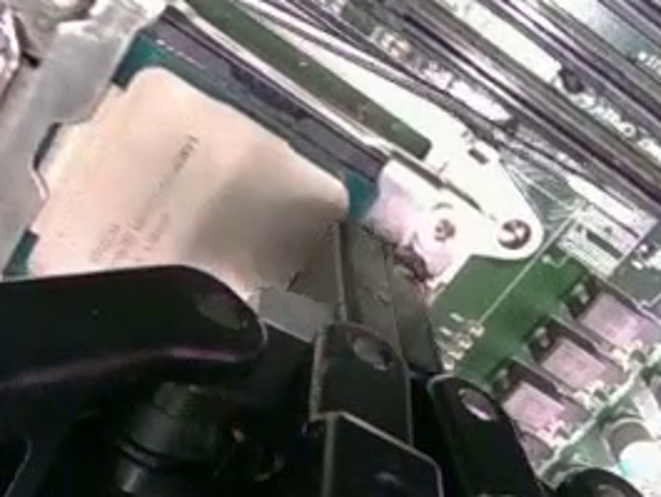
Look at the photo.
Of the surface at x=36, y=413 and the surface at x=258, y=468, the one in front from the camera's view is the surface at x=36, y=413.
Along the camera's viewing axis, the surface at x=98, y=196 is 15.7cm out.
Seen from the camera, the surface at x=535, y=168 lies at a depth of 16.4cm.
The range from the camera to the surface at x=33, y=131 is 15.3cm.
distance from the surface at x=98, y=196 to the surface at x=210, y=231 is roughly 1.9cm
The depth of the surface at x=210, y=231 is 15.9cm.
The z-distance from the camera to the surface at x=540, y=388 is 17.5cm.
